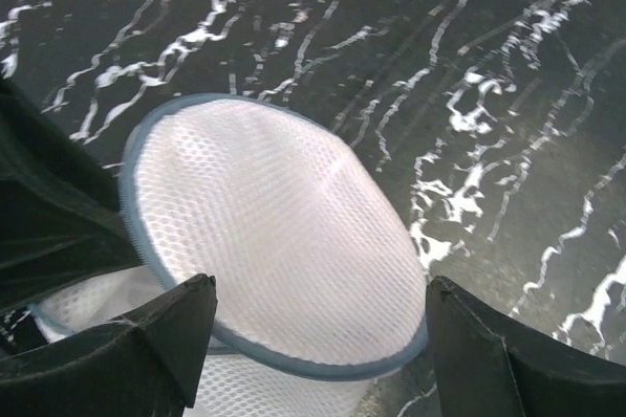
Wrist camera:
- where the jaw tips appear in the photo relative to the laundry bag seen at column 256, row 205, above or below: below
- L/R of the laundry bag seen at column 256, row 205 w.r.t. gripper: left
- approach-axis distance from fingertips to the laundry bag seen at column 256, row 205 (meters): 0.059
